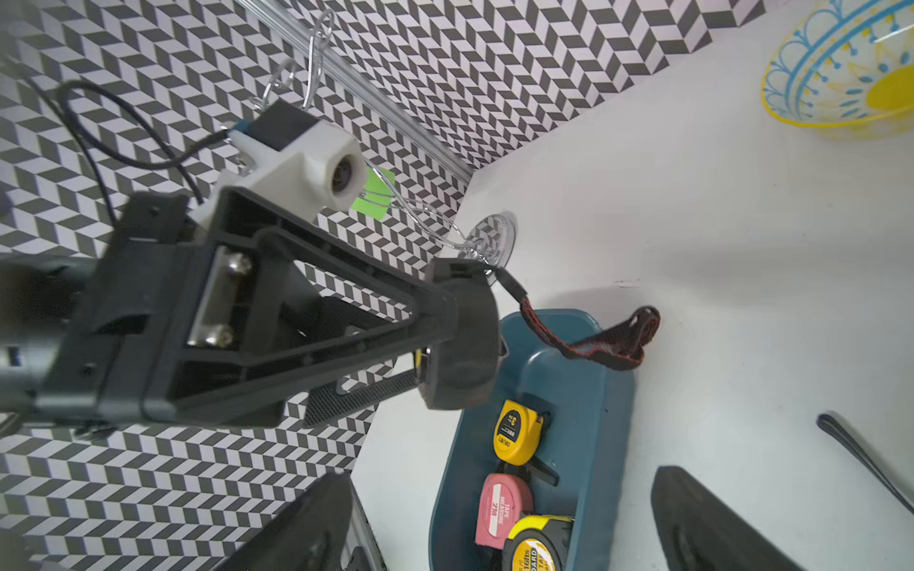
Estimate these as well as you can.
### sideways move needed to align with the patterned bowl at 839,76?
right 10.0 inches

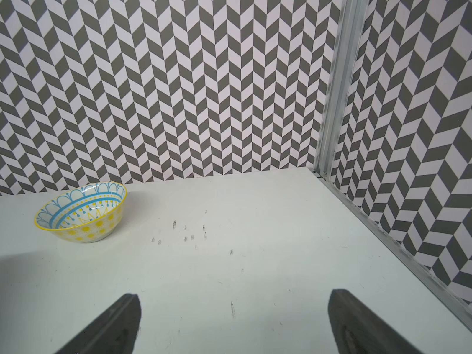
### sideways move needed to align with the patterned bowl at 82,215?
left 9.5 inches

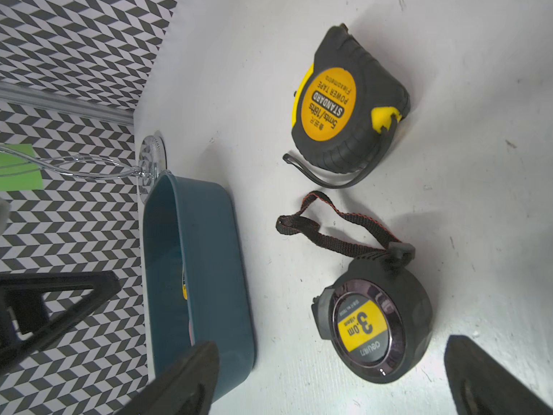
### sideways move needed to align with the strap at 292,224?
left 0.7 inches

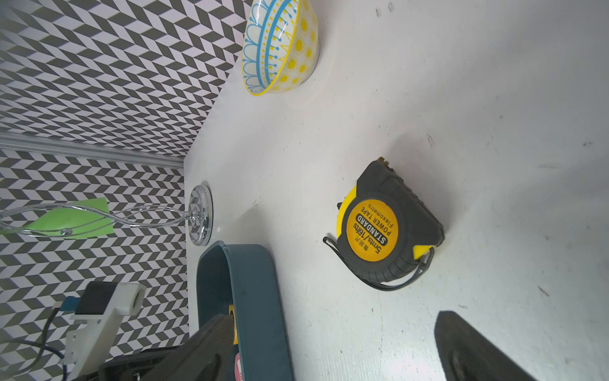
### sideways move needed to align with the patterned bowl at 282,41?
left 1.9 inches

